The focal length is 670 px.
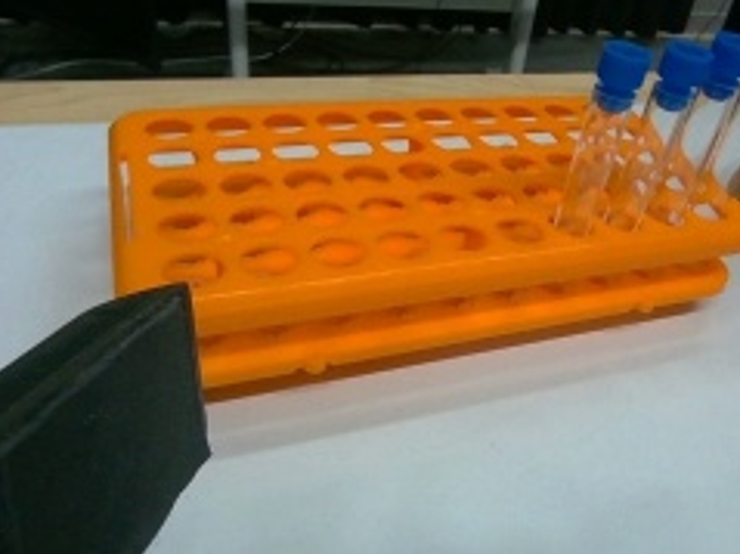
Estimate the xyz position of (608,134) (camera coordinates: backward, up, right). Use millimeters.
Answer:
(-222, 49, 82)

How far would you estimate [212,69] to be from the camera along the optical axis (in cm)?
191.9

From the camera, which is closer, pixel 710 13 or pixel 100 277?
pixel 100 277

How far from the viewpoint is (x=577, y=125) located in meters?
0.317

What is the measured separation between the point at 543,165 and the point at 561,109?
0.064m

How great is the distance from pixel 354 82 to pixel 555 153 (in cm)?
23.8

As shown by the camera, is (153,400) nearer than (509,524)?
Yes

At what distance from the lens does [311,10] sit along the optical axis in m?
2.120

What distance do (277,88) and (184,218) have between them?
0.856 feet

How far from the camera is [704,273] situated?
10.67 inches

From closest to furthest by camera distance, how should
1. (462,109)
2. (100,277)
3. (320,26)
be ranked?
(100,277), (462,109), (320,26)

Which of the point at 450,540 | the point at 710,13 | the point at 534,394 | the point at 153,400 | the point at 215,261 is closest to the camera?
the point at 153,400

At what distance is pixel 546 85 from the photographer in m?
0.525

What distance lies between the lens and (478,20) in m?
2.261

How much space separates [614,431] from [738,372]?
71mm

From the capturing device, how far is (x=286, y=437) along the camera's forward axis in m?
0.226

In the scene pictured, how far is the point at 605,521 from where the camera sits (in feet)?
0.670

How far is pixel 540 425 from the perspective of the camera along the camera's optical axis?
23.3 centimetres

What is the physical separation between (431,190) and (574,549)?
5.42 inches

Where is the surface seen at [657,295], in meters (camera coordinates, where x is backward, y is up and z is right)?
(-0.263, -0.008, 0.118)

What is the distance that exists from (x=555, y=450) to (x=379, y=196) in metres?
0.112

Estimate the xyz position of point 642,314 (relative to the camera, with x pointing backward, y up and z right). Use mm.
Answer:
(-285, -16, 121)

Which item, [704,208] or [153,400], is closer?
[153,400]
